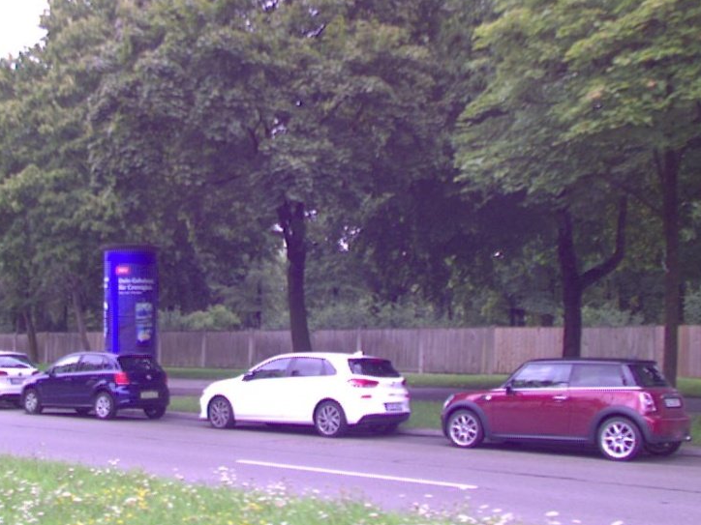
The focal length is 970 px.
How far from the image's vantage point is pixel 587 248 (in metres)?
27.7

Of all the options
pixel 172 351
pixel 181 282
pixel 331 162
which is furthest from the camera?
pixel 181 282

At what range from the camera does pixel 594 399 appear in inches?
547

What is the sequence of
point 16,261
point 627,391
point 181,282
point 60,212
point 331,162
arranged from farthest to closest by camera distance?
point 181,282
point 16,261
point 60,212
point 331,162
point 627,391

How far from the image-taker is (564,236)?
25.9m

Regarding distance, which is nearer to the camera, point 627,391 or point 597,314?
point 627,391

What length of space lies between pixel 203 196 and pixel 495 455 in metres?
10.5

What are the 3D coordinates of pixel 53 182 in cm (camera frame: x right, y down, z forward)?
(-899, -237, 2873)

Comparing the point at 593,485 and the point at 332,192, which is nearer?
the point at 593,485

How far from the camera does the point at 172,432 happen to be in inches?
706

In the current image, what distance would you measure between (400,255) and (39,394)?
11.3 m

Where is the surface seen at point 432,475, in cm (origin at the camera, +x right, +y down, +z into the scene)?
(95, 245, 1143)

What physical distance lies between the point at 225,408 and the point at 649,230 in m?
15.6

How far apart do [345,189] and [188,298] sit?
4197 cm

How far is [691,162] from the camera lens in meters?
16.9

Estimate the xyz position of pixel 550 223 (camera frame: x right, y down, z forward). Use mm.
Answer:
(5057, -935, 25428)

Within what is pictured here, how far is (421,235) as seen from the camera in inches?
922

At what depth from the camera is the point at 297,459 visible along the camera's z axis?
1298 centimetres

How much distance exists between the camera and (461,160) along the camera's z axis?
17.5 metres

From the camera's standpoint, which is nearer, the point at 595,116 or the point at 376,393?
the point at 595,116

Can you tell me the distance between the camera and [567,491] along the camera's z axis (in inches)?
406

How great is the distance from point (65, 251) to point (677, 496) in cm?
2234

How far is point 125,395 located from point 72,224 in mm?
10234
